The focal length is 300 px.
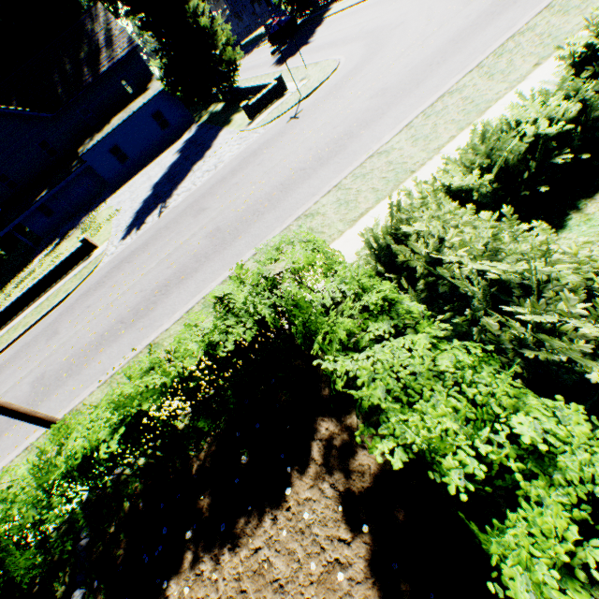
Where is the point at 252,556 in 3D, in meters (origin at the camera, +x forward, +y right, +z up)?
(3.90, -0.62, -3.35)

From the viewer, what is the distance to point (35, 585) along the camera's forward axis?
4.82 m

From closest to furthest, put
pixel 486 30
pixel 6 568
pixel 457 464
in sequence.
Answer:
pixel 457 464 → pixel 6 568 → pixel 486 30

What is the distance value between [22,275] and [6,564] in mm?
28180

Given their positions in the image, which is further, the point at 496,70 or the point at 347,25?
the point at 347,25

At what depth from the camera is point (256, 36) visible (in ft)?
179

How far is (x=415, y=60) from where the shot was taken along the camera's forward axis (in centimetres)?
1127

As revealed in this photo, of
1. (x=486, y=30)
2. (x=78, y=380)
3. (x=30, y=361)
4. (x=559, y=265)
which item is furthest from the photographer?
(x=30, y=361)

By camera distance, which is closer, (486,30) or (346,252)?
(346,252)

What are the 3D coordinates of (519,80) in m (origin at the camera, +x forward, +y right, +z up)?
(7.10, 5.22, 5.18)

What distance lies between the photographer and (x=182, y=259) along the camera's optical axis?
10.7 metres

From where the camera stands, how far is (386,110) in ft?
32.6

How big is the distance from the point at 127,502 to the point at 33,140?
36.9 meters

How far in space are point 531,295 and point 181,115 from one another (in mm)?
33580

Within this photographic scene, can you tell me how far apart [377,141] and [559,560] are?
9.59 m

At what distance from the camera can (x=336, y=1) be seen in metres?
30.3

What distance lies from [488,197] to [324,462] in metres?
4.67

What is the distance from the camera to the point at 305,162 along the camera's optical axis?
34.7ft

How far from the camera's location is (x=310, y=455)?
4320 mm

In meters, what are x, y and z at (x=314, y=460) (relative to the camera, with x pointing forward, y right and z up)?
(4.25, 0.22, -2.28)

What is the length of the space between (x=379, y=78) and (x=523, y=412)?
13869mm

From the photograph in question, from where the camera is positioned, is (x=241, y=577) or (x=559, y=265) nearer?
(x=559, y=265)

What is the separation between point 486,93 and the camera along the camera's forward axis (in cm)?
748
